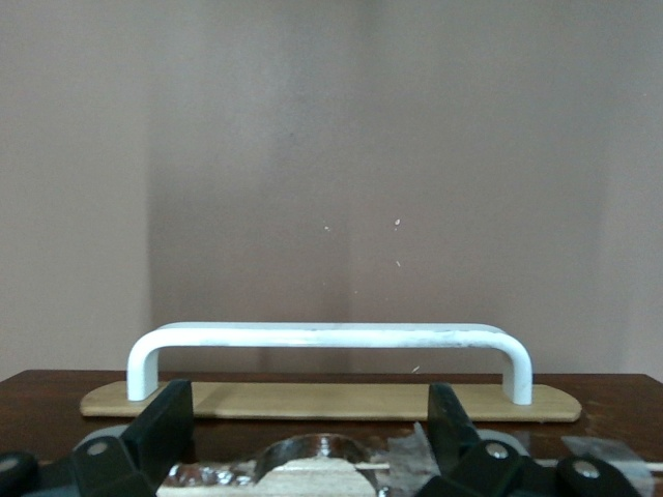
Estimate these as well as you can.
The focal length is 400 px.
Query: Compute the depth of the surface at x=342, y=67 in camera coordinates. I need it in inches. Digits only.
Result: 11.8
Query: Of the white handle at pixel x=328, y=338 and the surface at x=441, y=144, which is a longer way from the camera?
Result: surface at x=441, y=144
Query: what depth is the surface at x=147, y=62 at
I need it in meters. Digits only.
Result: 0.303
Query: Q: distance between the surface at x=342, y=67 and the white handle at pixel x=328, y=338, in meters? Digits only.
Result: 0.210
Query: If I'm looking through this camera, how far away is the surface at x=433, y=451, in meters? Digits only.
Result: 0.142
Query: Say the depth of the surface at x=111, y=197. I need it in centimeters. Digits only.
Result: 31.5
